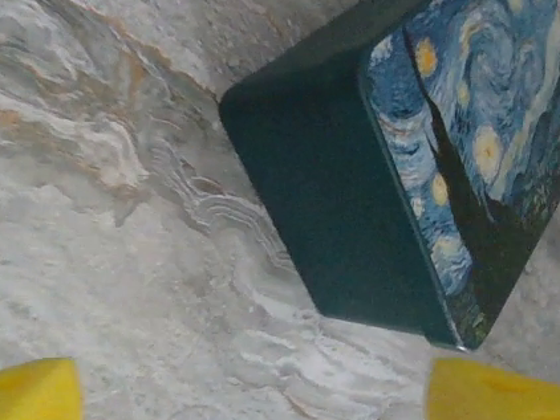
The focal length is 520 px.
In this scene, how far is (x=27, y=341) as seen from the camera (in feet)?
0.537

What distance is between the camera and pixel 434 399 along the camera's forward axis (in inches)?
3.72

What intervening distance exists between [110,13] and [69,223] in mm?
77

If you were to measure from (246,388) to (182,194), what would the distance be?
9.0cm

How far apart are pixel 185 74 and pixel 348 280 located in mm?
108

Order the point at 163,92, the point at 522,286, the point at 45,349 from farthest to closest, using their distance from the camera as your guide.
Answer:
1. the point at 522,286
2. the point at 163,92
3. the point at 45,349

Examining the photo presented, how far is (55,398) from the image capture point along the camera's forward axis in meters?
0.083

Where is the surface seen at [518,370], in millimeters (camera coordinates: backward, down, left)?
(-409, 121, -180)

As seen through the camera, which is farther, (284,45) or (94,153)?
(284,45)

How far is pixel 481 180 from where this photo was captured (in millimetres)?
213

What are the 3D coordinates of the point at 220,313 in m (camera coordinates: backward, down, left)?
(-0.217, 0.043, 0.025)

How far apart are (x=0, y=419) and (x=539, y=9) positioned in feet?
0.910

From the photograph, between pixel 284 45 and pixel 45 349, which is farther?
pixel 284 45

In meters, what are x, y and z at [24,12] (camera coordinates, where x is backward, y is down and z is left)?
(-0.162, -0.065, 0.083)

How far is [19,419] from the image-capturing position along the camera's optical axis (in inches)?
2.79

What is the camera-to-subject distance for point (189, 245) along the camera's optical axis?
0.206 meters

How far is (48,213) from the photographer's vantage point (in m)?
0.168

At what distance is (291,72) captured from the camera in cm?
18.6

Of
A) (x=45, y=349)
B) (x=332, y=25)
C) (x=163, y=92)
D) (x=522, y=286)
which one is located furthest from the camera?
(x=522, y=286)

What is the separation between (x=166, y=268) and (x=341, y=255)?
0.233 ft

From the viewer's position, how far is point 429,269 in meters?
0.188

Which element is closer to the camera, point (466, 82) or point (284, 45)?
point (466, 82)

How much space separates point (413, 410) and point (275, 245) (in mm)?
149
